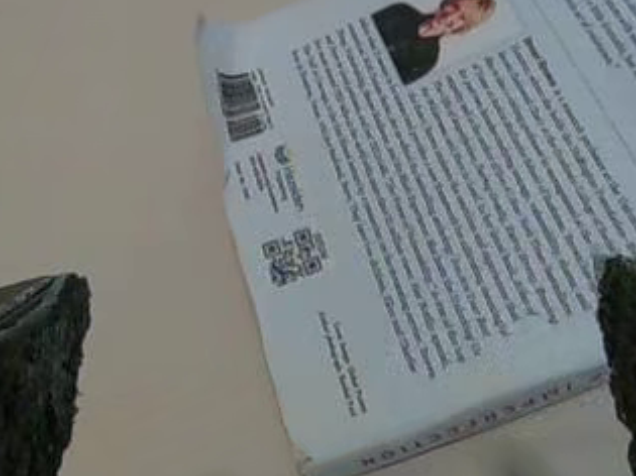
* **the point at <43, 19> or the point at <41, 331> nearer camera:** the point at <41, 331>
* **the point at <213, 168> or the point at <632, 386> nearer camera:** the point at <632, 386>
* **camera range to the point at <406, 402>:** 19.5cm
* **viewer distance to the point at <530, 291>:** 19.8cm
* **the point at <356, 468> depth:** 19.5cm
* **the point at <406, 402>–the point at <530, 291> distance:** 3.9cm
